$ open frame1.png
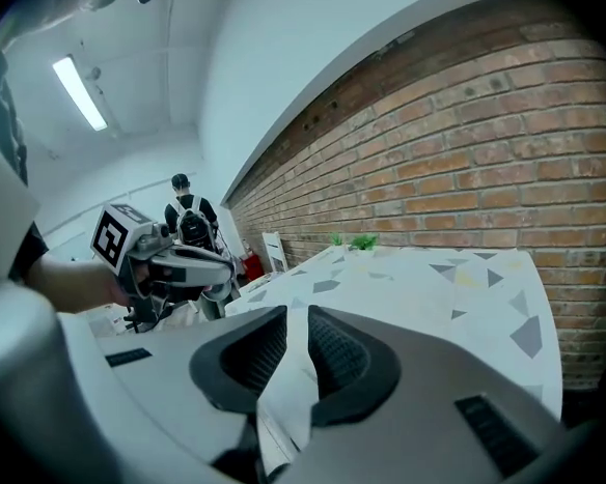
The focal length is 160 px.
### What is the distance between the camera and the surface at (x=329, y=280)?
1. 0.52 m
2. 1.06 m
1

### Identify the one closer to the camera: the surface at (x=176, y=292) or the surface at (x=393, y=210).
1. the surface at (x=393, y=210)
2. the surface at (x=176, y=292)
2

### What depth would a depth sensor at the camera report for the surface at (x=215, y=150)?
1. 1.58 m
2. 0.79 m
1

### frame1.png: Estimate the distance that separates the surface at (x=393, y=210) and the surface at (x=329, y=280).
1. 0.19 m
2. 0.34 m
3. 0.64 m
2

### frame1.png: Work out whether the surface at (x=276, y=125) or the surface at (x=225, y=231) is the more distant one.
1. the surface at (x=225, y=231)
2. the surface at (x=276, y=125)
1

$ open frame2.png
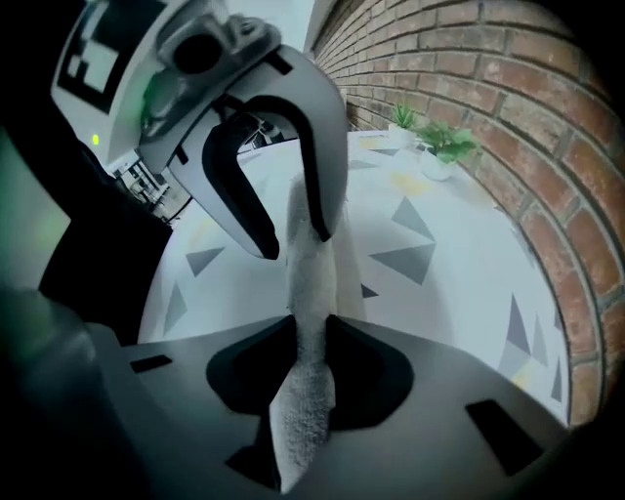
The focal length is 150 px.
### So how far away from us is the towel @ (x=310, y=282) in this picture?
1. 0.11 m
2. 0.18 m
1

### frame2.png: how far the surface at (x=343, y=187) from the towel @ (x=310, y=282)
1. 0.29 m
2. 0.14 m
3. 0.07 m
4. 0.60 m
3

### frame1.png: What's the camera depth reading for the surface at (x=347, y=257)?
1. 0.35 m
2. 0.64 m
2

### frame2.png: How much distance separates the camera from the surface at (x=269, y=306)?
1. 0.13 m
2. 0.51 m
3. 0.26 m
1

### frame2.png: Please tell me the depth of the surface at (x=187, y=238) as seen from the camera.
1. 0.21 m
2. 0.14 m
1

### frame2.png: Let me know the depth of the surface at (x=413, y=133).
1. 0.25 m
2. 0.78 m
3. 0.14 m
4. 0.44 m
1

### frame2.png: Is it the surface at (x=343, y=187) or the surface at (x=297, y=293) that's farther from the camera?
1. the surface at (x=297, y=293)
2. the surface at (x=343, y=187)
1

